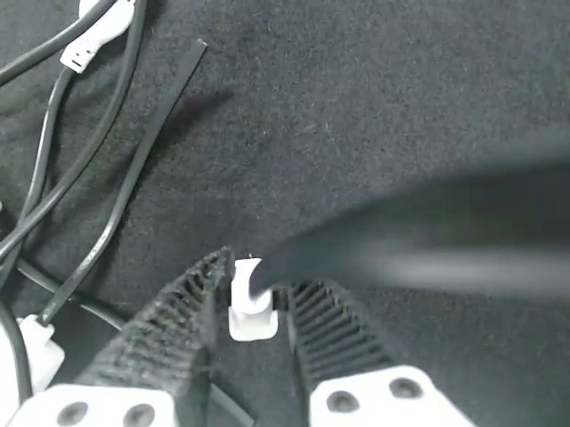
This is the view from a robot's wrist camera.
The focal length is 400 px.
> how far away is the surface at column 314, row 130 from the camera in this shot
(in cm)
17.0cm.
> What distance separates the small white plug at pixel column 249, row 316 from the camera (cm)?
11.6cm.
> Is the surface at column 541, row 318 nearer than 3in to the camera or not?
No.
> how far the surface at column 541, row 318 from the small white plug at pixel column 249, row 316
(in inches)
4.7in.
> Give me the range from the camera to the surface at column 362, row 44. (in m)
0.173m.
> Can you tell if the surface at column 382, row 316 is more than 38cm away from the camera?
No.
